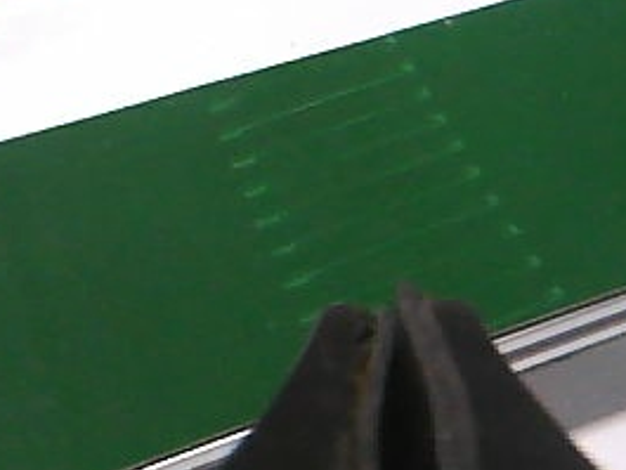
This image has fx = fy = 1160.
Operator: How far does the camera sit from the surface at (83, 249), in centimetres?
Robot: Around 39.8 cm.
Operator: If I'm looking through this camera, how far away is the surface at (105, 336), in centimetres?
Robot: Approximately 37.4 cm.
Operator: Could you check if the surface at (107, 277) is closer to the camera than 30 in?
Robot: Yes.
